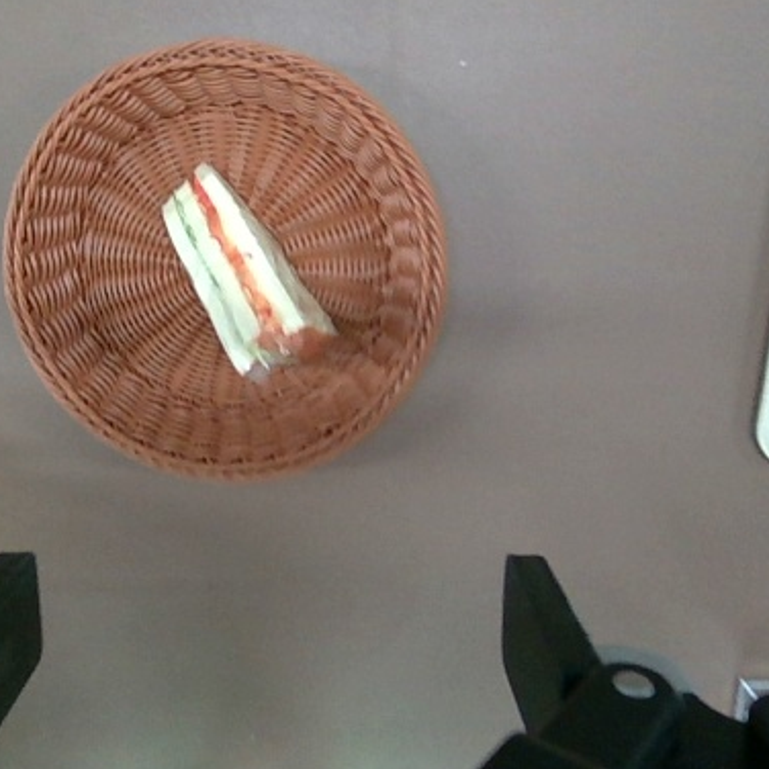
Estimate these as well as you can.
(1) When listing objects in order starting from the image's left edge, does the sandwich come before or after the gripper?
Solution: before
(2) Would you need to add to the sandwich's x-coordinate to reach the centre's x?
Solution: yes
